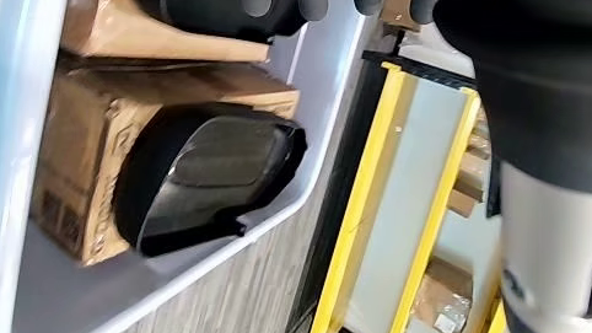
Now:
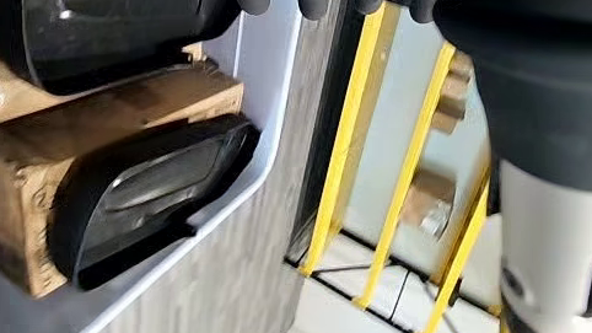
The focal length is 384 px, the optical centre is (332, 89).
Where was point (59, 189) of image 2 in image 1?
[141, 134]
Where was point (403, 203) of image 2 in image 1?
[416, 293]
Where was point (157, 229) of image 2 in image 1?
[205, 222]
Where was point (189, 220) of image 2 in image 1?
[238, 219]
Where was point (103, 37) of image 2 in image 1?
[205, 3]
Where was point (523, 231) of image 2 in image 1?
on the gripper
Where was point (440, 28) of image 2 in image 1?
on the gripper
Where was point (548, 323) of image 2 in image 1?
on the gripper
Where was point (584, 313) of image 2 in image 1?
on the gripper
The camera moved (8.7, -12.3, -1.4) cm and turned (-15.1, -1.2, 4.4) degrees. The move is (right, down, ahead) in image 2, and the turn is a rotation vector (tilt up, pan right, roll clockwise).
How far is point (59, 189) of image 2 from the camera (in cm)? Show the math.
In image 1: (141, 134)
Lens distortion: small
Without the rotation = (141, 134) rotated by (15.1, 1.2, -4.4) degrees = (151, 47)
Parallax in y = 47 - 189 = -142 px
Pixels from centre = 47 - 89 = -42 px
Depth = (focal length × move down - pixels from centre × move ahead) / parallax = (384 × (-12.3) - (-42) × (-1.4)) / (-142) = (-4723.2 - 58.8) / (-142) = -4782 / (-142) = 33.7 cm
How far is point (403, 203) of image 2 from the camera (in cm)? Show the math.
In image 1: (416, 293)
Lens distortion: small
Without the rotation = (416, 293) rotated by (15.1, 1.2, -4.4) degrees = (427, 171)
Parallax in y = 171 - 203 = -32 px
Pixels from centre = 171 - 89 = 82 px
Depth = (focal length × move down - pixels from centre × move ahead) / parallax = (384 × (-12.3) - 82 × (-1.4)) / (-32) = (-4723.2 - (-114.8)) / (-32) = -4608.4 / (-32) = 144.0 cm
